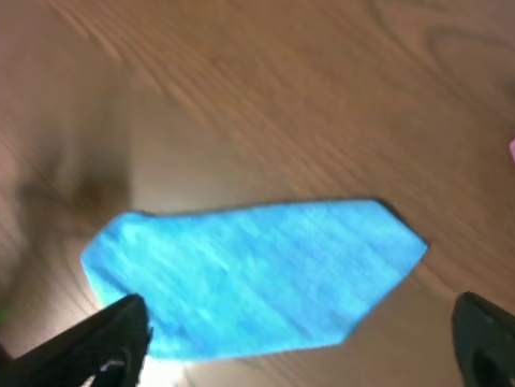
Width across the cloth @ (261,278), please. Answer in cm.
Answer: Around 16.6 cm
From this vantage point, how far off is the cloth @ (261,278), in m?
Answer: Around 0.400 m
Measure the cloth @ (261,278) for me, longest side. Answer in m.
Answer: Around 0.374 m
